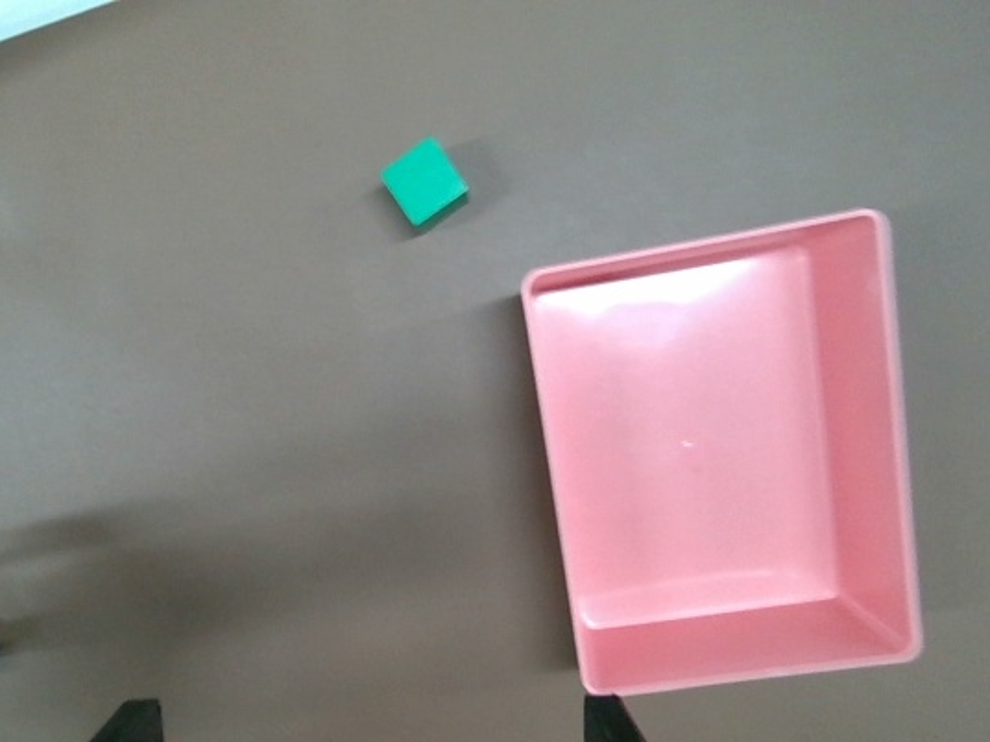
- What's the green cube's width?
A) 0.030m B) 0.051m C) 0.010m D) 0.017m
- B)
